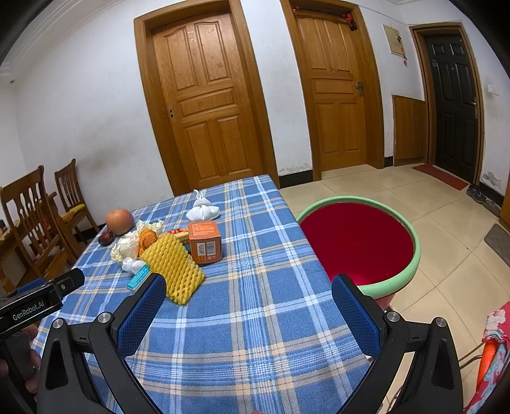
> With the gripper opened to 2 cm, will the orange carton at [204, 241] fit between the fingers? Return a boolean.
false
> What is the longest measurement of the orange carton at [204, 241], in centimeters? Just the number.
6.4
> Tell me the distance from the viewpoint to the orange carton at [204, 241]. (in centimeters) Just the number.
26.0
